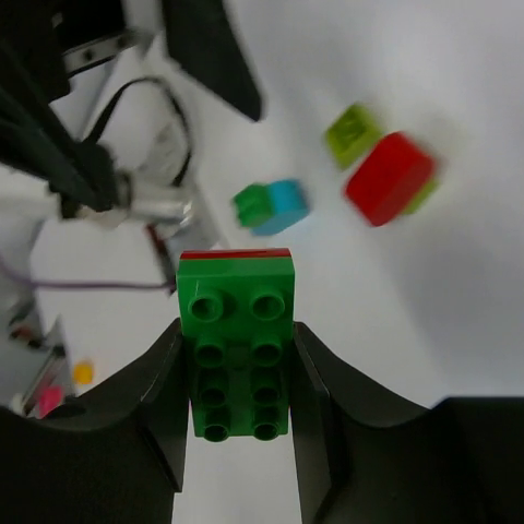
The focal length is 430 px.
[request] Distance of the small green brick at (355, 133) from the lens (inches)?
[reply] Estimated at 13.8 inches.
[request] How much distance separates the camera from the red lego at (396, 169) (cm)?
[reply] That's 28.6 centimetres.
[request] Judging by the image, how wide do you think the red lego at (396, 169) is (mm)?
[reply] My estimate is 56 millimetres.
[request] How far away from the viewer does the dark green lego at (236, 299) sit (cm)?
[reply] Roughly 11.5 centimetres from the viewpoint.
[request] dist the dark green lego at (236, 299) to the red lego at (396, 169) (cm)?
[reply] Roughly 21.3 centimetres in a straight line.
